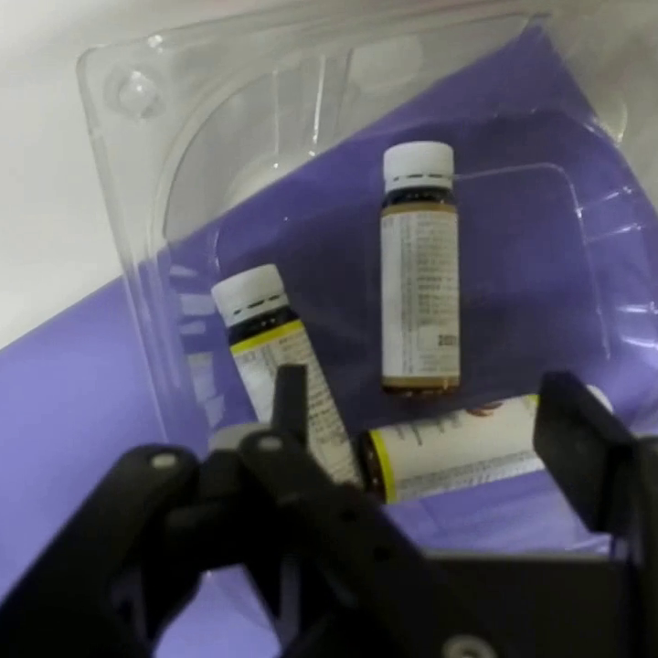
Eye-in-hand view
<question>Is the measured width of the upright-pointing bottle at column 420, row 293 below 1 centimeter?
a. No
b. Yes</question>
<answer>a. No</answer>
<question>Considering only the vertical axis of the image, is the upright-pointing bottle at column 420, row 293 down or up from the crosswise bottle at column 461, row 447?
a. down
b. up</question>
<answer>b. up</answer>
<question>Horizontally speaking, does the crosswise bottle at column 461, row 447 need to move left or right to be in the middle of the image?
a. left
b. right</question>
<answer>a. left</answer>
